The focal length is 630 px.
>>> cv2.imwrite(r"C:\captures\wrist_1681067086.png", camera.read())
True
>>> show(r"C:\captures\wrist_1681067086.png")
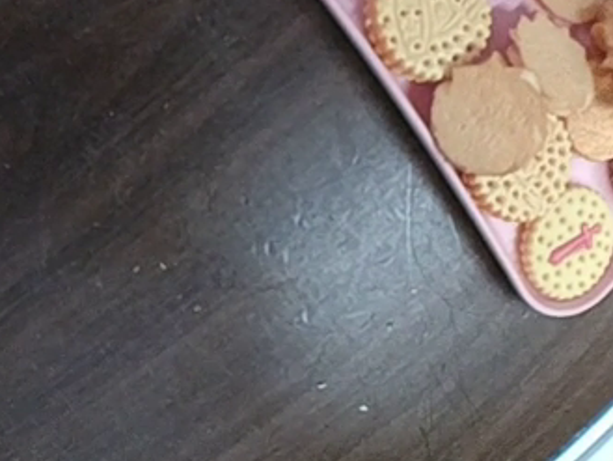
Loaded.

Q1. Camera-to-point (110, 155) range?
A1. 0.203 m

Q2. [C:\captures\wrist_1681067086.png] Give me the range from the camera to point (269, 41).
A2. 0.208 m

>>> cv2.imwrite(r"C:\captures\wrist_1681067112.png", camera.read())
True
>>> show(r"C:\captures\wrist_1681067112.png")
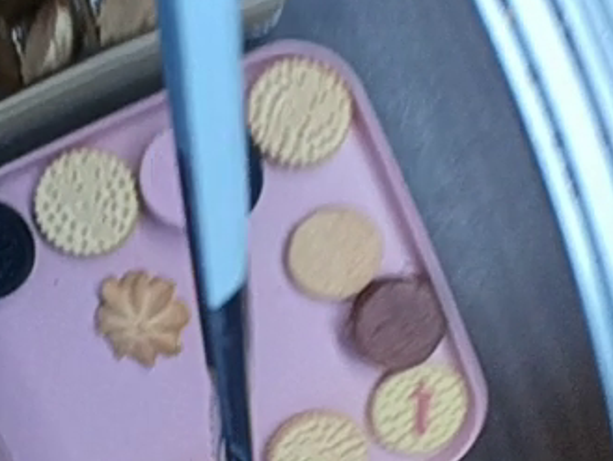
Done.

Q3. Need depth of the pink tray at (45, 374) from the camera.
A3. 0.274 m

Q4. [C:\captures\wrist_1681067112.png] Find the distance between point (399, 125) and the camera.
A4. 0.295 m

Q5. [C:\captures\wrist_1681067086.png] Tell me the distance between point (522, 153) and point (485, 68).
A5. 0.032 m

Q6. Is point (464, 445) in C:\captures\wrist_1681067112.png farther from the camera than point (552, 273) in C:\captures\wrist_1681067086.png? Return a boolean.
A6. true

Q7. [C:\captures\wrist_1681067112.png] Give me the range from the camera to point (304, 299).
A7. 0.290 m

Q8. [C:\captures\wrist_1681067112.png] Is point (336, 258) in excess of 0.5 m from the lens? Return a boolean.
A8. false

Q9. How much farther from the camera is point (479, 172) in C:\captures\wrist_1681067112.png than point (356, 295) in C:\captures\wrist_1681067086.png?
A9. 0.065 m

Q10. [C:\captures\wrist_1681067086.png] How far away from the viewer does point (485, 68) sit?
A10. 0.207 m

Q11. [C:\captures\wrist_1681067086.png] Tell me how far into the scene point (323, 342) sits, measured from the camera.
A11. 0.239 m

